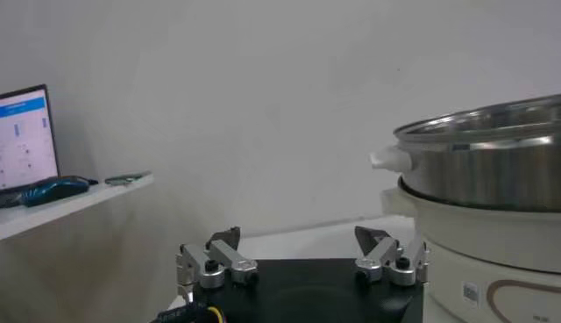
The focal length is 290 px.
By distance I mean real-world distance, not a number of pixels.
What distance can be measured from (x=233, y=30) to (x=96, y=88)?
384 mm

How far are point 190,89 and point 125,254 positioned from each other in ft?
1.60

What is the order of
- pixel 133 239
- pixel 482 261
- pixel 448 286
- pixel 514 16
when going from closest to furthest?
pixel 482 261
pixel 448 286
pixel 514 16
pixel 133 239

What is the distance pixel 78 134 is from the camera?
75.6cm

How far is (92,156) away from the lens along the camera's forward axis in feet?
2.49

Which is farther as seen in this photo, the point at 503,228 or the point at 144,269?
the point at 144,269

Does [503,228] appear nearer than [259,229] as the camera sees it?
Yes

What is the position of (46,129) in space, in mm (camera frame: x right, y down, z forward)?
(-565, -83, 681)

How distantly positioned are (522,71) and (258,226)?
671 mm

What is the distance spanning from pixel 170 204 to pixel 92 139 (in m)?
0.27

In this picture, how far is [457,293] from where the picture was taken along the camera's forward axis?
12.19 inches

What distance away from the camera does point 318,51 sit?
2.105ft

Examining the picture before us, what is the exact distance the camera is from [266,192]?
71.1cm

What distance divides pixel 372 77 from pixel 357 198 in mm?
278

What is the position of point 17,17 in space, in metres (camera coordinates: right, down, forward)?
(-0.674, -0.369, 0.725)

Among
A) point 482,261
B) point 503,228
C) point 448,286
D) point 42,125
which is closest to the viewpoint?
point 503,228

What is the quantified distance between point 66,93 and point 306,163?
0.65 meters

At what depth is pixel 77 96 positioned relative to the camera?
73.8 cm

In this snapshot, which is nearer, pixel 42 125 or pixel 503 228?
pixel 503 228

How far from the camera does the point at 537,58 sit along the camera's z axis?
57.7 cm

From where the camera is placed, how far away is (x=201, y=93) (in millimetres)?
693

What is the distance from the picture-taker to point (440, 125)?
18.02 inches

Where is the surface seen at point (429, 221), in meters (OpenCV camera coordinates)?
(0.169, 0.066, 0.331)
